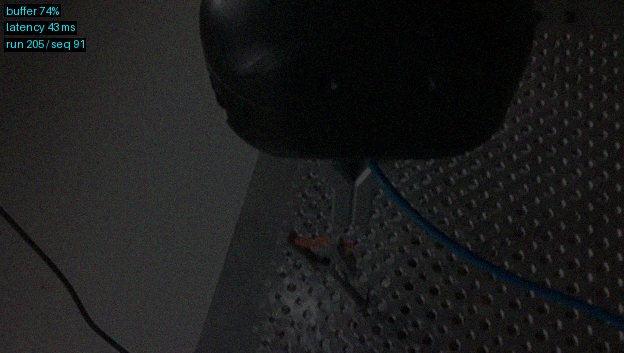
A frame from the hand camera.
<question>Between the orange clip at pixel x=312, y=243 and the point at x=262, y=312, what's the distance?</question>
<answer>0.07 meters</answer>
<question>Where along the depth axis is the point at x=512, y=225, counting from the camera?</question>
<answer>0.37 meters</answer>
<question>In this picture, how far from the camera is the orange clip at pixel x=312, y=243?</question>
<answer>0.40 meters</answer>
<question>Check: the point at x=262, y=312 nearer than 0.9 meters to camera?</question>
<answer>yes</answer>
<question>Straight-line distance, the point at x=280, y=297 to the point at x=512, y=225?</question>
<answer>0.21 meters</answer>
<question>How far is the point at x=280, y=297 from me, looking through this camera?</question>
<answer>0.40 meters</answer>
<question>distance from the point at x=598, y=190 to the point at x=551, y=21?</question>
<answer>0.19 meters</answer>
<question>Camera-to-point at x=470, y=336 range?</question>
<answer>0.35 meters</answer>
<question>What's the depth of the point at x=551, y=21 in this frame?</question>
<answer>0.45 meters</answer>
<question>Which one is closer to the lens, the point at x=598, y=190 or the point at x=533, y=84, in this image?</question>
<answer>the point at x=598, y=190</answer>
